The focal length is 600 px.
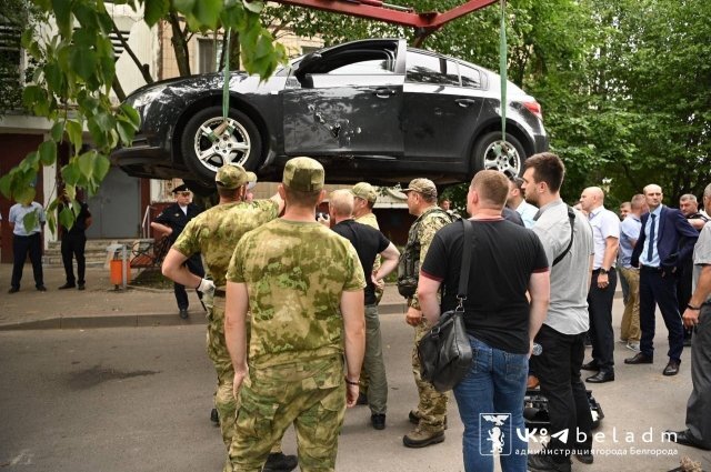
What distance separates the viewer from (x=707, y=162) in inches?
755

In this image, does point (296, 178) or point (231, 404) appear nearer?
point (296, 178)

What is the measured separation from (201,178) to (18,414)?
2.42m

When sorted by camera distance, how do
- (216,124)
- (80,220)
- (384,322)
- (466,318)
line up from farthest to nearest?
(80,220) → (384,322) → (216,124) → (466,318)

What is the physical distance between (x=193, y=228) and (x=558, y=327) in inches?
91.8

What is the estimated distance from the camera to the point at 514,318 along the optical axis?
3100mm

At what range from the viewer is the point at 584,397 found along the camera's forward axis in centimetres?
395

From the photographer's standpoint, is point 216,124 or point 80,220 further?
point 80,220

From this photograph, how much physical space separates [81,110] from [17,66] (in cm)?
1459

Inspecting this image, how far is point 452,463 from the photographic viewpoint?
13.0 feet

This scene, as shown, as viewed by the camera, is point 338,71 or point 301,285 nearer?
point 301,285

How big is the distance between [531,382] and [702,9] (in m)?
17.0

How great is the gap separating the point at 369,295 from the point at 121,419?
2200 mm

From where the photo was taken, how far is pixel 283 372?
2592mm

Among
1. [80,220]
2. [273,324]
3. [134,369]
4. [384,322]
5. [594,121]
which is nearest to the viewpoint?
[273,324]

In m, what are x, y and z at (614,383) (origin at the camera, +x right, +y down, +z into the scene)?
(2.49, 1.42, 5.81)

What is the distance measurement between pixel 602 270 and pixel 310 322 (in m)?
4.29

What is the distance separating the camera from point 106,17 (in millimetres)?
2250

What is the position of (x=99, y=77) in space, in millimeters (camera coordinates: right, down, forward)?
(-973, -603, 2295)

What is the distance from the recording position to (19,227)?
10.7 meters

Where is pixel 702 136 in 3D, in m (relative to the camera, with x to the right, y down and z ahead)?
(10.89, -3.14, 18.95)

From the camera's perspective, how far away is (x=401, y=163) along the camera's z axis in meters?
5.43

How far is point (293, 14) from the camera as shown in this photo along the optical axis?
11430mm
